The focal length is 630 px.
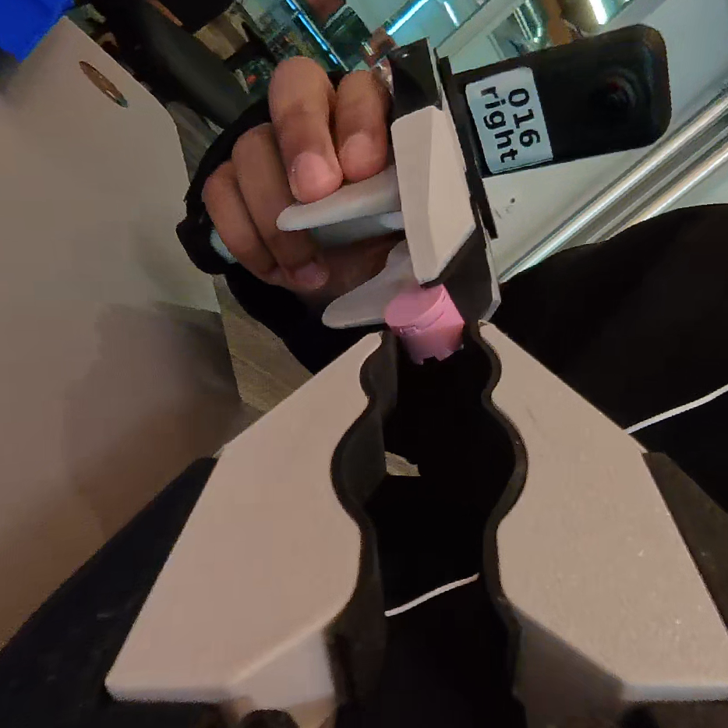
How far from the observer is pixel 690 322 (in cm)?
27.1

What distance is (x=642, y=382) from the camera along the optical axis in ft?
0.869

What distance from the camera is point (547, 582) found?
0.234ft

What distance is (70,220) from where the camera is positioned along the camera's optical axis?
0.945 ft

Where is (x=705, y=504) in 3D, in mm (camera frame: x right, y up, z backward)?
(47, -20, -80)

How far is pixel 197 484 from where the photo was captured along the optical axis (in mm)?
92

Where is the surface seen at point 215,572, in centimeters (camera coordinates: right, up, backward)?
(-1.7, -2.6, -7.8)

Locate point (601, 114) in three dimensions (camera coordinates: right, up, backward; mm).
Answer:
(99, 100, -250)

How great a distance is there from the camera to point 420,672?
216 millimetres

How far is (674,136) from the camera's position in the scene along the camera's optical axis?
9.475 feet

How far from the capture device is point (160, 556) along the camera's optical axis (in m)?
0.081

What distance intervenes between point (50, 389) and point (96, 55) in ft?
1.192

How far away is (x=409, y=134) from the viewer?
17.7cm
